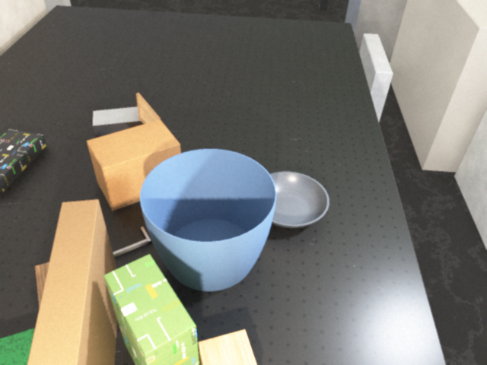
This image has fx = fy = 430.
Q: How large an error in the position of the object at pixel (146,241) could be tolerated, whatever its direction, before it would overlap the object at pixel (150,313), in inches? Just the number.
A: 5
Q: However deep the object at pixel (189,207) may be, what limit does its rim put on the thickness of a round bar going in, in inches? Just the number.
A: 7
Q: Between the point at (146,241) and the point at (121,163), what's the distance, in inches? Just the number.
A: 5
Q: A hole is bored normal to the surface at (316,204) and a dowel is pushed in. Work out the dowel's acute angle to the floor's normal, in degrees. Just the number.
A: 40
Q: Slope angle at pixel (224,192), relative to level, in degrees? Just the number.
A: 78
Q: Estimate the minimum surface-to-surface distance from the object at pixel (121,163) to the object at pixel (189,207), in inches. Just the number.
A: 3
